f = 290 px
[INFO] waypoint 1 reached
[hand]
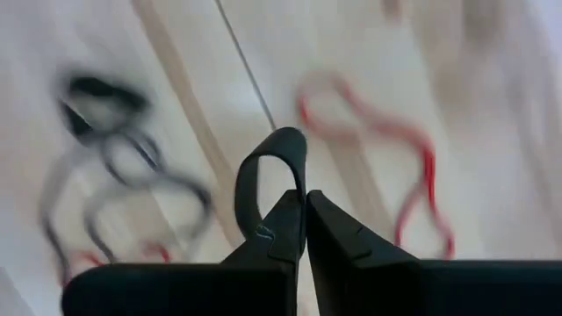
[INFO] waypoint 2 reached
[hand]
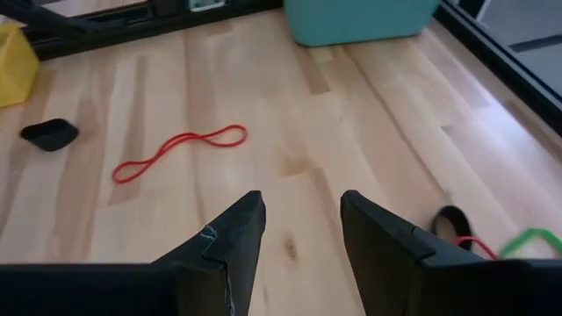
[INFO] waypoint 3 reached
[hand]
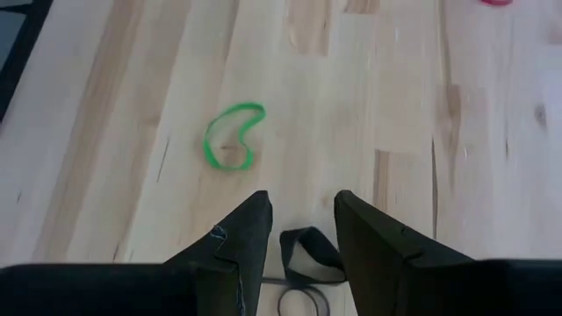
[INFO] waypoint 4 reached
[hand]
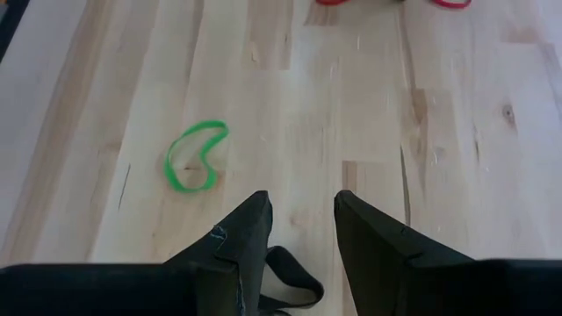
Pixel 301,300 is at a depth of 18.4 centimetres.
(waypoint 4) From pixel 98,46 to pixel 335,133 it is 23.5 centimetres.
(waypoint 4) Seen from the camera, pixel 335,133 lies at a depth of 22.2 centimetres.
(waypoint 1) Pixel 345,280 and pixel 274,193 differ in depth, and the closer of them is pixel 345,280.
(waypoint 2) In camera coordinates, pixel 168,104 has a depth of 34.6 centimetres.
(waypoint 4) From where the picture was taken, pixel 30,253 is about 20.6 centimetres away.
